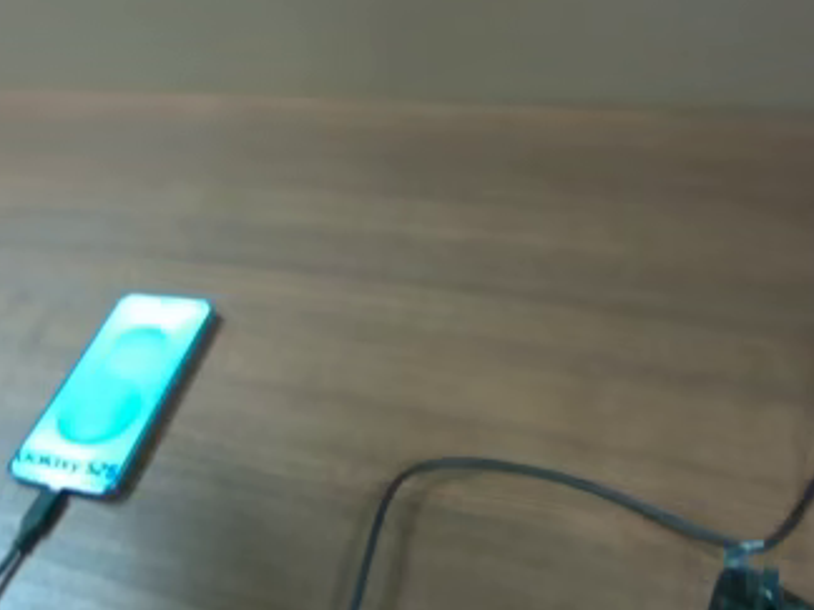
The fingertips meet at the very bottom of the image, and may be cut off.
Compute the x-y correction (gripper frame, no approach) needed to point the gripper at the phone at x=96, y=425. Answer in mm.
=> Go 123 millimetres left and 178 millimetres down.
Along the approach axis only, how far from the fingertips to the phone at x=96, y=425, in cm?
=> Looks like 31.4 centimetres.
